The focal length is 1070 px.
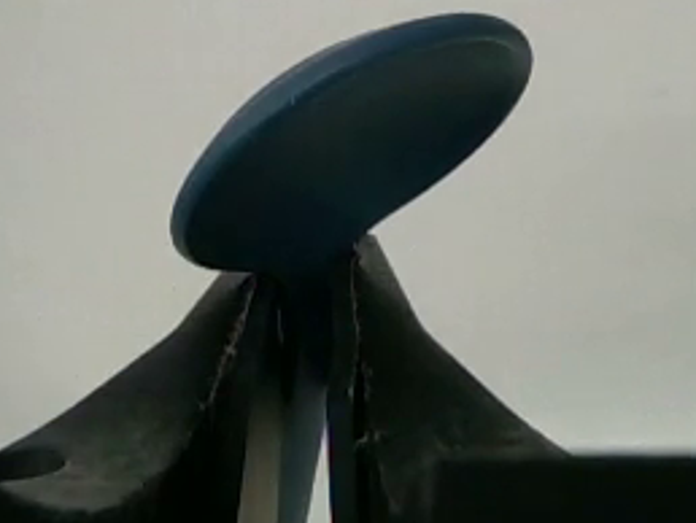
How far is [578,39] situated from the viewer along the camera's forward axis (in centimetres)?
42.9

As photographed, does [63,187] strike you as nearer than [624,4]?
No

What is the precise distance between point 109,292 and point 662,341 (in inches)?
11.17

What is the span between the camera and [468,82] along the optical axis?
12.2cm

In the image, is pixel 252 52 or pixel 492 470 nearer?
pixel 492 470

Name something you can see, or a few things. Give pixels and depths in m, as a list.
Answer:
- blue spoon [352, 144]: 0.119 m

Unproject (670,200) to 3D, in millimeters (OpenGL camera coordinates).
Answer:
(116, 22, -384)

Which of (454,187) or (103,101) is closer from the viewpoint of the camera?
(454,187)

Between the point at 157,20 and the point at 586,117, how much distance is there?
28.5cm

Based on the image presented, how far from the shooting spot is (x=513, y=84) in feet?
0.415

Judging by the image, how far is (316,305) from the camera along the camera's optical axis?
0.124 m

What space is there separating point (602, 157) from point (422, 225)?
8.0cm

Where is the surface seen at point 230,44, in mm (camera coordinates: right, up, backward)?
(-62, 115, -554)

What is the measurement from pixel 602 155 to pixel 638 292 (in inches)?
2.26

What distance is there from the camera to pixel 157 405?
0.295 feet

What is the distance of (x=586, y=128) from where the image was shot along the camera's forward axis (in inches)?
16.26

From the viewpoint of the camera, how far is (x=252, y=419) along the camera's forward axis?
87 millimetres

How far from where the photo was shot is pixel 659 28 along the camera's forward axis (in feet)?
1.341
